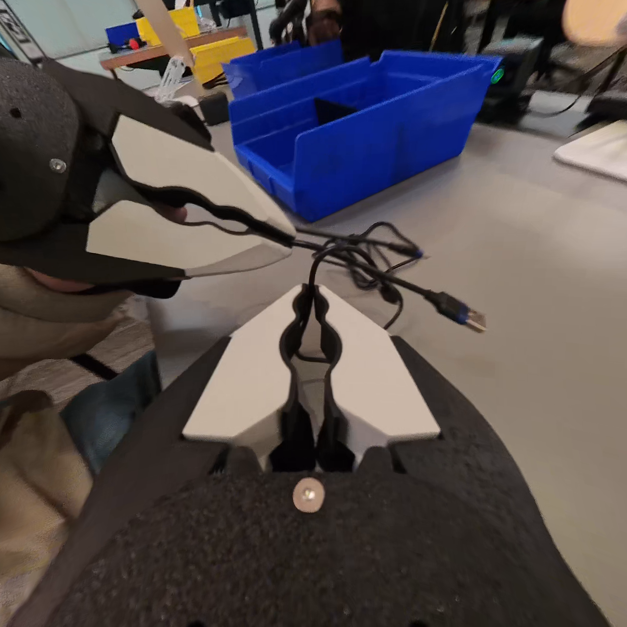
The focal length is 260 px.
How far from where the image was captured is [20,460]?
0.223 m

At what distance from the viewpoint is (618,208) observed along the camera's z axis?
0.274 meters

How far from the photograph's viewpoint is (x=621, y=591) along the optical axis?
11.8cm

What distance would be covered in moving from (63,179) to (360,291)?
0.210 m

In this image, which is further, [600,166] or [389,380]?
[600,166]

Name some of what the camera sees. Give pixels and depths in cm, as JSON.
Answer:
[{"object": "blue bin", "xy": [356, 142], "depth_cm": 28.7}, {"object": "blue-tipped USB plug", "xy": [473, 320], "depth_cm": 14.1}, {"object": "grey table", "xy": [525, 390], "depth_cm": 17.7}]

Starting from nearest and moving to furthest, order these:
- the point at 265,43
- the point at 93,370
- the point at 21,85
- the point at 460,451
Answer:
the point at 460,451, the point at 21,85, the point at 93,370, the point at 265,43

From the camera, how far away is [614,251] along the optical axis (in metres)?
0.239

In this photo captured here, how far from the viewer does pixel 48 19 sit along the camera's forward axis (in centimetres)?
292.0

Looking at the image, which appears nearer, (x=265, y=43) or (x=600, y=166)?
(x=600, y=166)

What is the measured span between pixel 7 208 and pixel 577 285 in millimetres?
364

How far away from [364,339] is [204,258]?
86 millimetres

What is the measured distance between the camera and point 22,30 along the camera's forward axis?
65.57 inches

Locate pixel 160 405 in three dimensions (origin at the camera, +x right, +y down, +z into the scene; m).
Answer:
(-0.041, 0.025, 0.071)

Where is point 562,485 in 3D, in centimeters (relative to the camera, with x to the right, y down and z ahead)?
(13.6, 9.4, 14.4)

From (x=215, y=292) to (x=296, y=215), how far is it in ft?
0.513

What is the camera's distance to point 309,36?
0.733 metres

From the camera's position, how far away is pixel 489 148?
39.4 cm
